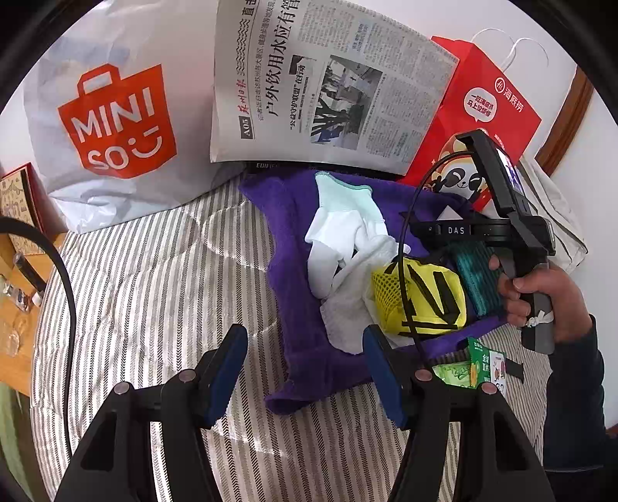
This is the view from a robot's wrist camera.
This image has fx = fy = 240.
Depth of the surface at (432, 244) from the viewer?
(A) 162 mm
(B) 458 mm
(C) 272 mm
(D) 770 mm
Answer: C
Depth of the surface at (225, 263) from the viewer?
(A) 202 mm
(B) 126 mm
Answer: A
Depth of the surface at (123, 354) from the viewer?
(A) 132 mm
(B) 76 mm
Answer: A
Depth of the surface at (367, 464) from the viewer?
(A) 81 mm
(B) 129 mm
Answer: B
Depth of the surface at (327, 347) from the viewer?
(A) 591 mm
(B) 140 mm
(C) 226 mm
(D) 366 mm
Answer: B
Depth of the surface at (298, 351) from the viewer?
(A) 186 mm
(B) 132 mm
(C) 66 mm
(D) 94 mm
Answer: B
